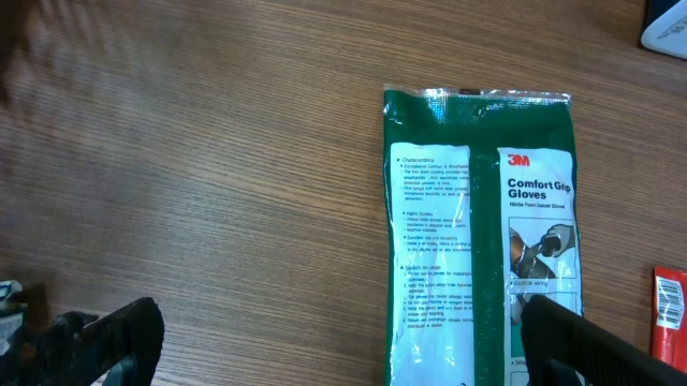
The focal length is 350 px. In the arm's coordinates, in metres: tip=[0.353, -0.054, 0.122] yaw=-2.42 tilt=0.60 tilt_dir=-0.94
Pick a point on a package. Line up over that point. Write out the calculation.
Package: pixel (480, 166)
Going straight down, the gripper lands at: (330, 275)
Offset right in the picture ≈ 0.098 m
Offset up in the picture ≈ 0.072 m
Picture right, in the arm's axes = (cos(yaw), sin(yaw)) = (cos(-2.42), sin(-2.42)) = (-0.751, -0.661)
Picture up, in the arm's axes = (-sin(yaw), cos(yaw)) = (0.661, -0.751)
Move = offset right * picture right + offset up * picture up = 0.098 * (-0.751, -0.661) + 0.072 * (0.661, -0.751) = (-0.026, -0.119) m
Goal = tip + move = (0.353, -0.054) + (-0.026, -0.119) = (0.327, -0.173) m
Distance to move = sqrt((-0.026)^2 + (-0.119)^2) = 0.122 m
Already lined up (within 0.02 m)? 0.122 >= 0.02, so no
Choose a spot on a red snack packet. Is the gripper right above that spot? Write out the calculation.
Red snack packet: pixel (669, 342)
Going straight down, the gripper lands at: (330, 275)
Offset right in the picture ≈ 0.227 m
Offset up in the picture ≈ -0.042 m
Picture right, in the arm's axes = (cos(yaw), sin(yaw)) = (cos(-2.42), sin(-2.42)) = (-0.751, -0.661)
Picture up, in the arm's axes = (-sin(yaw), cos(yaw)) = (0.661, -0.751)
Move = offset right * picture right + offset up * picture up = 0.227 * (-0.751, -0.661) + (-0.042) * (0.661, -0.751) = (-0.198, -0.119) m
Goal = tip + move = (0.353, -0.054) + (-0.198, -0.119) = (0.155, -0.173) m
Distance to move = sqrt((-0.198)^2 + (-0.119)^2) = 0.231 m
Lined up (within 0.02 m)? 0.231 >= 0.02, so no
